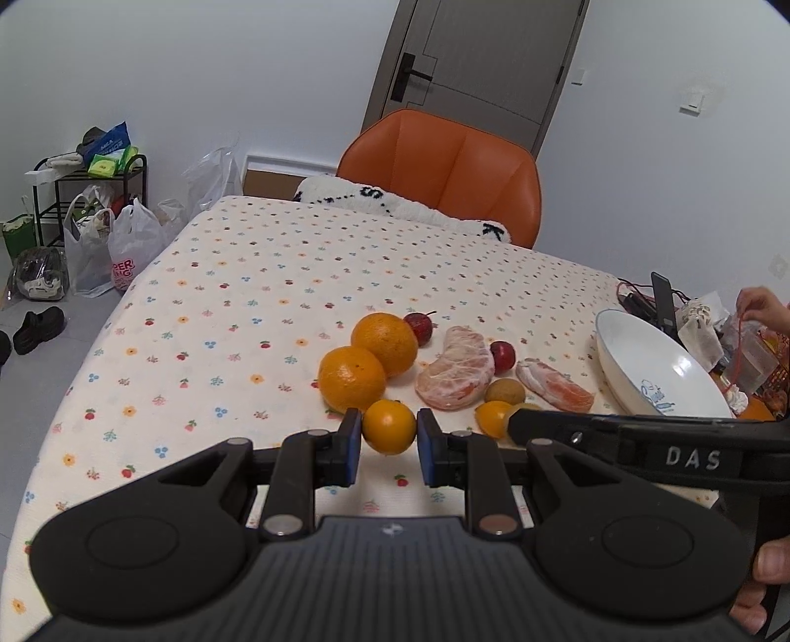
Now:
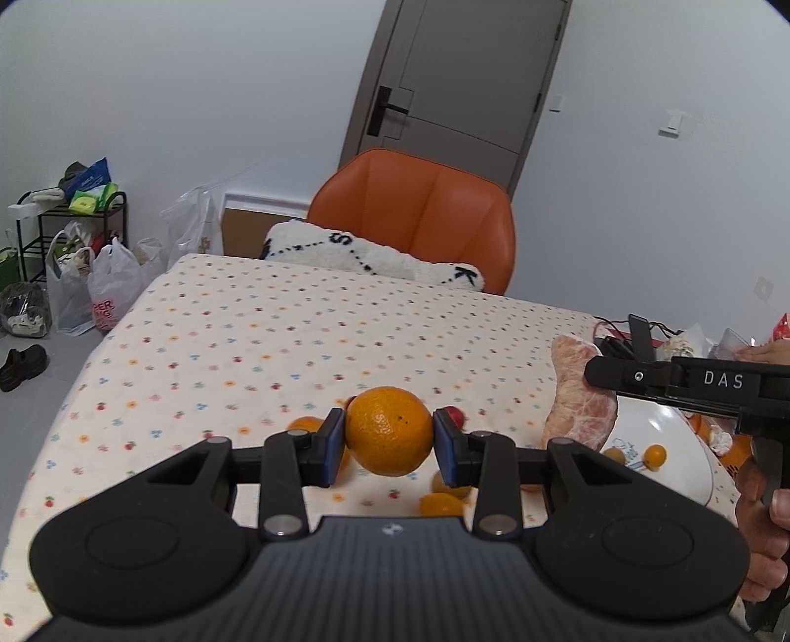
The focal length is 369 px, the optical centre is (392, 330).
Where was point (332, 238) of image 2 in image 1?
[363, 192]
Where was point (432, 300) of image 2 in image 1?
[467, 245]
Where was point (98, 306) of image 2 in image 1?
[117, 266]
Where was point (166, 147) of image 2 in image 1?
[187, 111]
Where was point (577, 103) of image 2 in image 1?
[599, 77]
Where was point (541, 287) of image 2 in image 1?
[560, 255]
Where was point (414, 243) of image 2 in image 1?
[443, 200]
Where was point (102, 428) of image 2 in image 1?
[150, 341]
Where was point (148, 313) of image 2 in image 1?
[193, 243]
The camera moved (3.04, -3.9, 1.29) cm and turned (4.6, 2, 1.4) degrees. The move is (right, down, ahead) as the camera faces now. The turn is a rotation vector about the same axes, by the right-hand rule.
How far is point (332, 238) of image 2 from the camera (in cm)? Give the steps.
Same point in image 1: (363, 192)
Lens distortion: small
With the camera's turn undone = (363, 192) rotated by (-4.6, -2, -1.4) degrees = (348, 225)
Shift in x = 348 - 332 = 16 px
Pixels from centre = 348 - 392 = -44 px
Depth = (focal length · move right - pixels from centre · move ahead) / shift = (369 · 3.04 - (-44) · 1.29) / 16 = (1121.76 - (-56.76)) / 16 = 1178.52 / 16 = 73.7 cm
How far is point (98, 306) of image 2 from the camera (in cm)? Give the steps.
Same point in image 1: (117, 266)
Lens distortion: too large to triangulate
Estimated depth ≈ 107.5 cm
